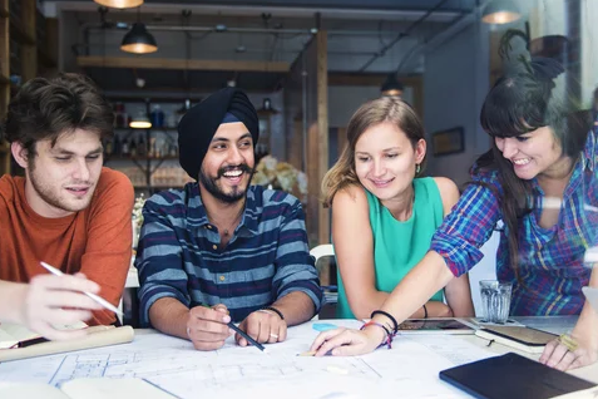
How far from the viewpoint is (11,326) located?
3.52 ft

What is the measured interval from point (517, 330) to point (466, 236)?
24 cm

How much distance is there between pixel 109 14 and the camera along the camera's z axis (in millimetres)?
6404

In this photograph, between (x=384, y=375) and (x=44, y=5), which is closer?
(x=384, y=375)

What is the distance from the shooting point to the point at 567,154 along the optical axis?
4.76 ft

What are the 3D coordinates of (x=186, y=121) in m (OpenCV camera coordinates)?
(-0.31, -0.22, 1.70)

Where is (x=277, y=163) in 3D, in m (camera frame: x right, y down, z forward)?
(-0.12, -0.19, 3.35)

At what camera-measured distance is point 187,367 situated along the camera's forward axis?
3.47ft

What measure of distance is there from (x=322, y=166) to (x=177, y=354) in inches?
185

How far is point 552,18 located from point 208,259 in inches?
107

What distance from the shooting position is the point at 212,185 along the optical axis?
5.60 feet

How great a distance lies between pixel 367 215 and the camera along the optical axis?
1770 mm

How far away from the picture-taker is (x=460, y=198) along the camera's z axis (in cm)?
155

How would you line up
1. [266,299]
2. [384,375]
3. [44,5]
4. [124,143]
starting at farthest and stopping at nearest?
[124,143] > [44,5] > [266,299] > [384,375]

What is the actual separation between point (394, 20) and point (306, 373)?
618cm

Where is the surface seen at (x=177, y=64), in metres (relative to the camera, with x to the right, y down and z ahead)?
(-1.35, -1.50, 6.87)

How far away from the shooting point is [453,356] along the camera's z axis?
1.13 metres

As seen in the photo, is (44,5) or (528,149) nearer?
(528,149)

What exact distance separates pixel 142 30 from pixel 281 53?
2125 mm

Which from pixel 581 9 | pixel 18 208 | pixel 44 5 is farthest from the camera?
pixel 44 5

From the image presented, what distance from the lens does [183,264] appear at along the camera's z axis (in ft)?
5.49

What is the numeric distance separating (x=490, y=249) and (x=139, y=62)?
19.3 ft

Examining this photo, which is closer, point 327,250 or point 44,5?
point 327,250
